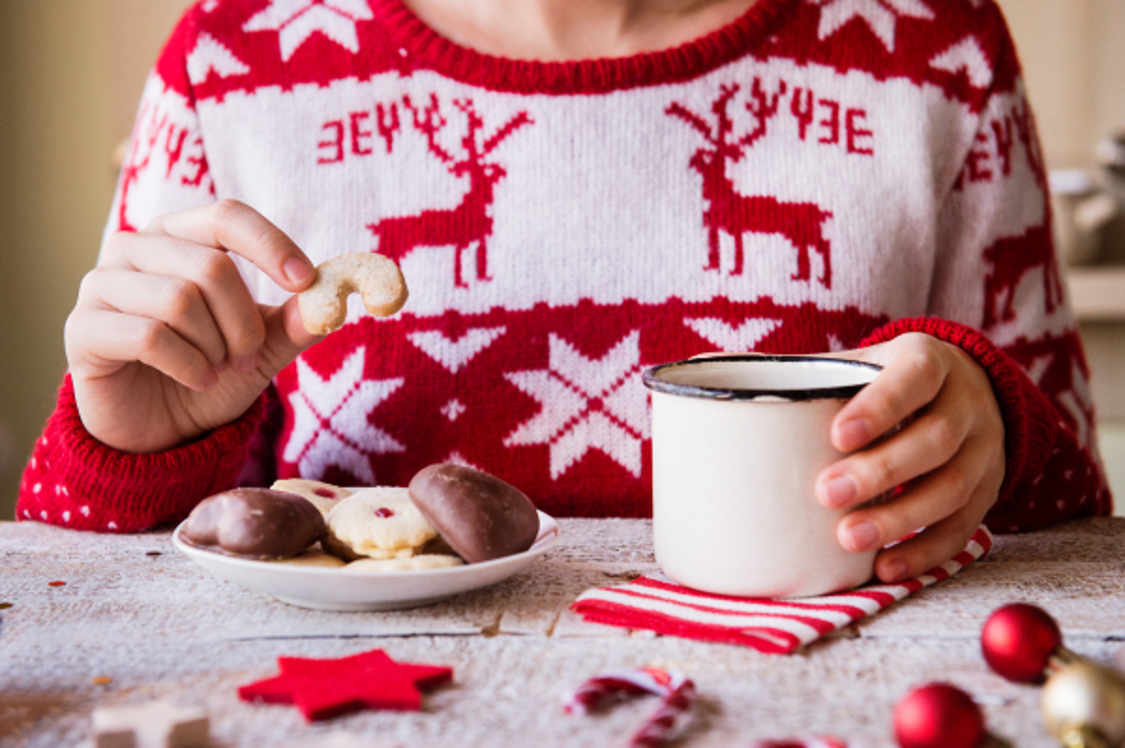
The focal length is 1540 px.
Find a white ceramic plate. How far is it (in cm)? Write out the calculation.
Location: (364, 583)
Endpoints: (188, 557), (555, 538)
Size in pixels = sqrt((555 - 188)^2 + (557 - 538)^2) = 367 px
True size: about 12.9 cm
Distance from the camera = focal length * true size / size in pixels = 1540 * 12.9 / 367 = 54.1 cm
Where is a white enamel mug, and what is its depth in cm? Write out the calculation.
Location: (750, 475)
Endpoints: (741, 357), (760, 597)
Size in pixels = sqrt((760 - 741)^2 + (597 - 357)^2) = 241 px
True size: about 8.6 cm
Distance from the camera = focal length * true size / size in pixels = 1540 * 8.6 / 241 = 55.0 cm
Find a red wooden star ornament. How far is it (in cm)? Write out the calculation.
Location: (345, 685)
Endpoints: (239, 690), (450, 679)
Size in pixels = sqrt((450 - 239)^2 + (690 - 679)^2) = 211 px
True size: about 6.7 cm
Distance from the camera = focal length * true size / size in pixels = 1540 * 6.7 / 211 = 48.9 cm
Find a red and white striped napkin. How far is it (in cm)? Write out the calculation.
Location: (754, 612)
Endpoints: (570, 608), (990, 548)
Size in pixels = sqrt((990 - 570)^2 + (608 - 548)^2) = 424 px
True size: about 15.0 cm
Distance from the camera = focal length * true size / size in pixels = 1540 * 15.0 / 424 = 54.5 cm
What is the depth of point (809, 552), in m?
0.550
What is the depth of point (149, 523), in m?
0.713
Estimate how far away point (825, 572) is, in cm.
55.5
